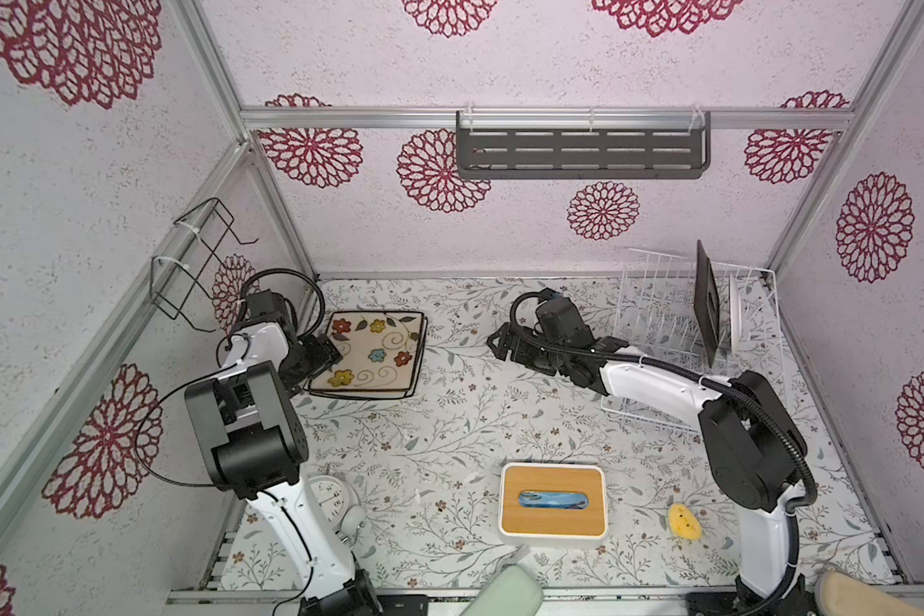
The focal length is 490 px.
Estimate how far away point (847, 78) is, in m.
0.911
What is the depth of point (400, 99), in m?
0.929
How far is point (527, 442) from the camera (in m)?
0.952
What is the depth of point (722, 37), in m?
0.847
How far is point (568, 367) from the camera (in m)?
0.737
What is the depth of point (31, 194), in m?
0.554
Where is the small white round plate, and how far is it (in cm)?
(736, 310), 98.9 cm
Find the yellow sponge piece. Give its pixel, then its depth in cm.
(682, 521), 83.3 cm
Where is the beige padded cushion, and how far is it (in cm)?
(857, 607), 74.8 cm
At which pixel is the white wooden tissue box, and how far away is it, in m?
(537, 501), 0.854 m
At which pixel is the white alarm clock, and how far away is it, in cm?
(338, 501), 83.7 cm
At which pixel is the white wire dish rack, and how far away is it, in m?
(719, 322), 1.072 m
